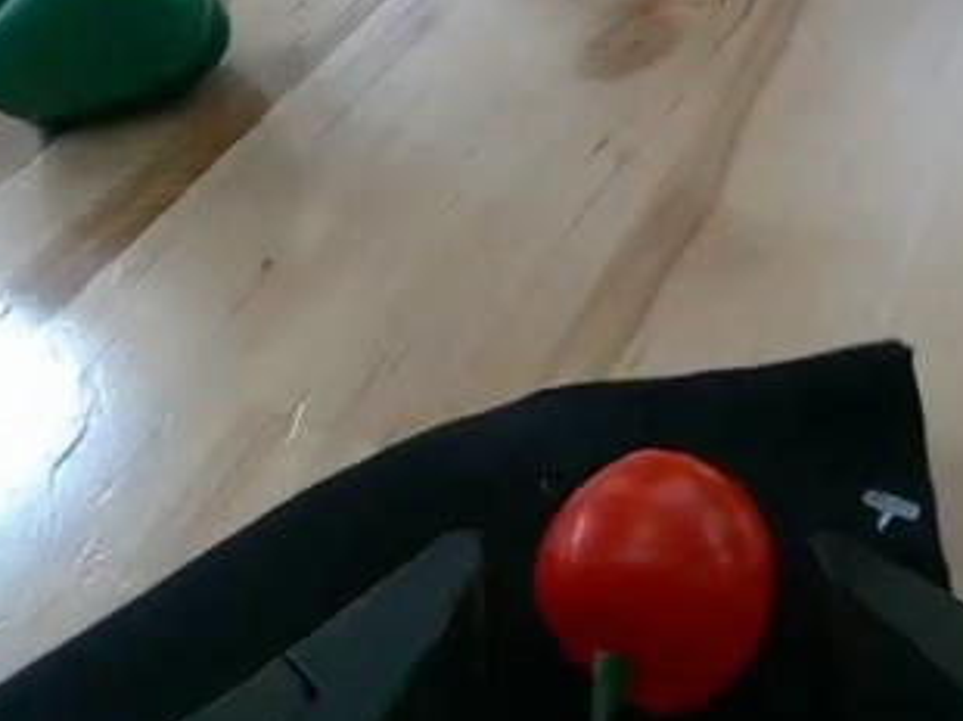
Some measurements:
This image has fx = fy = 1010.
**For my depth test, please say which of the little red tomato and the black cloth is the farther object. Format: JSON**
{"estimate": "black cloth"}

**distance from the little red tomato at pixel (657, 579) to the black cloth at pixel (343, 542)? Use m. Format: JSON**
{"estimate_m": 0.043}

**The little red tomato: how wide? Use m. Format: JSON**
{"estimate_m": 0.023}

